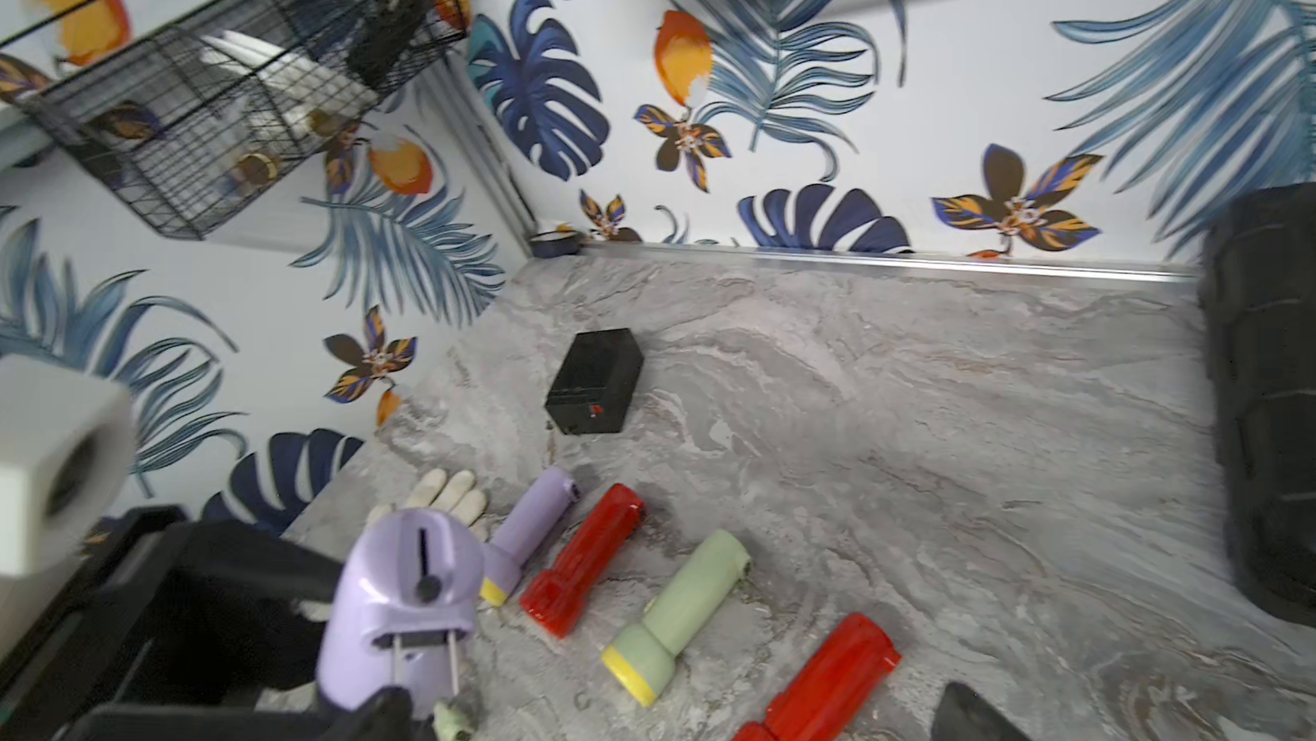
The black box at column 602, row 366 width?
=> 80 mm wide.
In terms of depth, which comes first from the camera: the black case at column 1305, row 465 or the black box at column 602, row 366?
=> The black case, I think.
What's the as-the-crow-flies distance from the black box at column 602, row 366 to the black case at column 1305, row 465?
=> About 479 mm apart.
